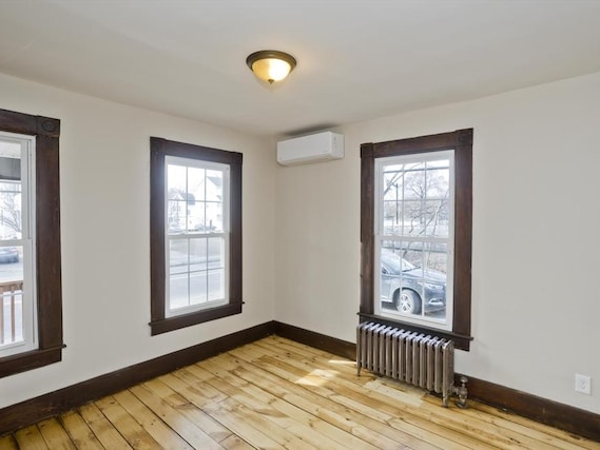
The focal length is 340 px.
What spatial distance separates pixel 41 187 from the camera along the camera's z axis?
8.65ft

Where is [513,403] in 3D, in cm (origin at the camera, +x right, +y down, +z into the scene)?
(168, 141, 271)

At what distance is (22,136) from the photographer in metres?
2.57

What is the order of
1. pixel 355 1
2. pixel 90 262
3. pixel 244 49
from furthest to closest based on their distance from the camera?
pixel 90 262 → pixel 244 49 → pixel 355 1

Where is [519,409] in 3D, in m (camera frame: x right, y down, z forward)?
(1.71, 1.44, 2.67)

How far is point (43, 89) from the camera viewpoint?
2.64 m

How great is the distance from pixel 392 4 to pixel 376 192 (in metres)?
2.09

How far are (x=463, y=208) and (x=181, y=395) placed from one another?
9.59ft

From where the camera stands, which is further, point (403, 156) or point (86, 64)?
point (403, 156)

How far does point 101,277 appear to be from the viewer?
118 inches

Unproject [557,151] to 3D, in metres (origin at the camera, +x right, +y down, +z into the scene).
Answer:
(1.91, -0.55, 2.53)

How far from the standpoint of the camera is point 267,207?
176 inches

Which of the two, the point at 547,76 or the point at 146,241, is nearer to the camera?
the point at 547,76

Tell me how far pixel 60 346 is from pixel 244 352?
5.98ft

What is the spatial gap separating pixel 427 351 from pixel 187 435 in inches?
78.6

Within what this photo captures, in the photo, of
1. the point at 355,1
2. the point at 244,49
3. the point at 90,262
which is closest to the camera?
the point at 355,1

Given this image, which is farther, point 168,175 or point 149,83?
point 168,175

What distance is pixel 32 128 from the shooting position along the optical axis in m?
2.58

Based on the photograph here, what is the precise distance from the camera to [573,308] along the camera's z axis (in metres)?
2.48

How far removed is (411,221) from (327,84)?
5.02 feet

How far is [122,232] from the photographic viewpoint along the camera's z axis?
3.12 m

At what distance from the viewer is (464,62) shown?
2243mm

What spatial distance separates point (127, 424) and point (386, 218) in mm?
2833
